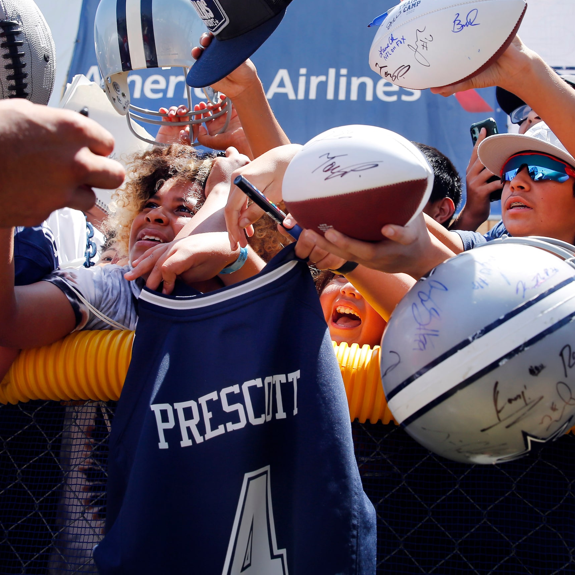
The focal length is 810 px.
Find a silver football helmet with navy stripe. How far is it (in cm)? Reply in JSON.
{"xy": [502, 349], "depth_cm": 102.9}
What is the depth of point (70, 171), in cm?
90.5
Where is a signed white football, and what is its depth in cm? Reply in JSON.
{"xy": [445, 32], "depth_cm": 128.4}
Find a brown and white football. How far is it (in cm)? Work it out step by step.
Pixel: (357, 181)
Edges: (282, 188), (432, 174)
Apparent size = √((432 − 282)² + (188 − 174)²) = 151 px
Physical size ≈ 20.3 cm
Distance = focal length × physical size ÷ apparent size = 810 × 20.3 ÷ 151 = 108.9 cm
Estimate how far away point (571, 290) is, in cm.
106.6
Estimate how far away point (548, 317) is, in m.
1.041
